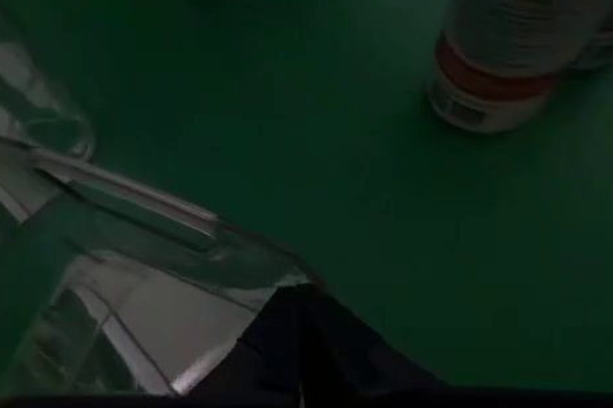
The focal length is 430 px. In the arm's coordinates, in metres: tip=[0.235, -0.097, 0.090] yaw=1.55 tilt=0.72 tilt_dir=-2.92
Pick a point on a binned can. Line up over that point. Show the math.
Binned can: at (517, 31)
Where the gripper would land: (312, 337)
Offset right in the image: about 0.083 m
Offset up in the image: about 0.099 m
Image right, in the arm's axes = (cos(yaw), sin(yaw)) = (cos(1.55), sin(1.55)) = (0.021, 1.000)
Image up, in the arm's axes = (-sin(yaw), cos(yaw)) = (-1.000, 0.021)
Move = offset right * image right + offset up * image up = 0.083 * (0.021, 1.000) + 0.099 * (-1.000, 0.021) = (-0.097, 0.085) m
Target = tip + move = (0.235, -0.097) + (-0.097, 0.085) = (0.138, -0.012) m
Distance to move = sqrt((-0.097)^2 + 0.085^2) = 0.129 m
Lined up before the move (within 0.02 m)? 0.129 >= 0.02, so no
